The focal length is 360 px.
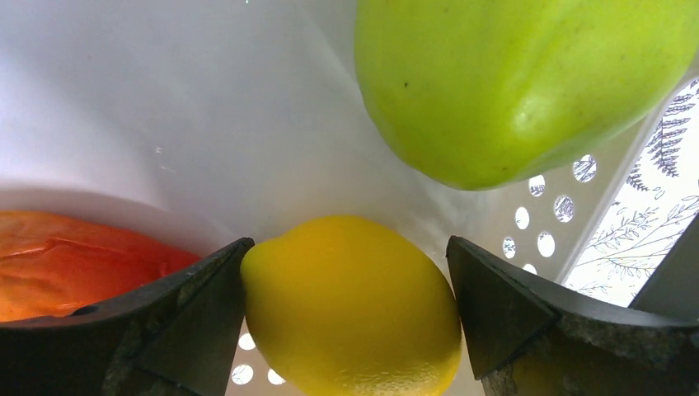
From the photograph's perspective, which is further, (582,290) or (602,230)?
(582,290)

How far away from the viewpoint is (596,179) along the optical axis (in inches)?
4.09

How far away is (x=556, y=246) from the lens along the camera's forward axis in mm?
118

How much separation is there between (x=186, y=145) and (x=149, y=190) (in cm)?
2.6

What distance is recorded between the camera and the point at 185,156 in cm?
13.2

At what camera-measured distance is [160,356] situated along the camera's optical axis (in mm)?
78

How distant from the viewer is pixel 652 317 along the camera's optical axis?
68mm

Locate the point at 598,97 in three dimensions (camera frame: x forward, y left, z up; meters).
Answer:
(0.064, -0.044, 0.019)

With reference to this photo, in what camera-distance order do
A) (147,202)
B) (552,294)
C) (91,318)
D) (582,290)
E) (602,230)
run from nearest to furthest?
1. (91,318)
2. (552,294)
3. (147,202)
4. (602,230)
5. (582,290)

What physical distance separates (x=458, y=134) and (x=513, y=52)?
18 millimetres

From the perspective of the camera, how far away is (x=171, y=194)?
0.459ft

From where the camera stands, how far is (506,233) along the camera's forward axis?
143 millimetres

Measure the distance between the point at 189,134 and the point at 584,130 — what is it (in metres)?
0.120

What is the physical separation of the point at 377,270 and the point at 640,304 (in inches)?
2.67

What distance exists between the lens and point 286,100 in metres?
0.124

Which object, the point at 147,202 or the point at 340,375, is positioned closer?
the point at 340,375

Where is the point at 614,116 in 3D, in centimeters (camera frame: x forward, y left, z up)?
(6.7, -5.0, 1.6)

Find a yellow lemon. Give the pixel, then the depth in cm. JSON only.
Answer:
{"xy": [354, 305], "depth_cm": 10.3}

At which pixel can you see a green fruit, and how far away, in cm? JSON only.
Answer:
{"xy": [511, 82], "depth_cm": 6.2}
